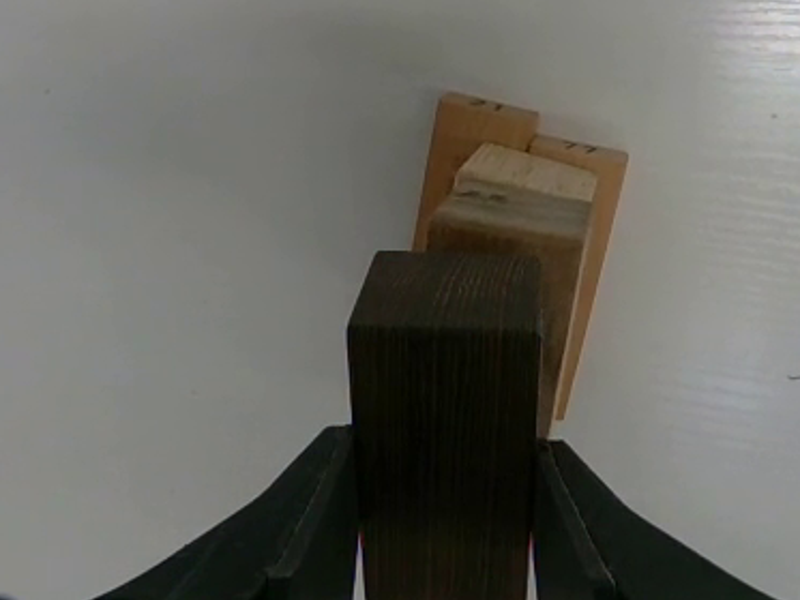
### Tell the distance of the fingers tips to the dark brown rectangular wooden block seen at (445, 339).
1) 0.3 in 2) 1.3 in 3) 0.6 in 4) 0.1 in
2) 1.3 in

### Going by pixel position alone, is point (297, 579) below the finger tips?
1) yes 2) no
1) yes

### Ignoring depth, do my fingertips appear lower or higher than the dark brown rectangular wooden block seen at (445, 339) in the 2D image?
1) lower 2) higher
1) lower

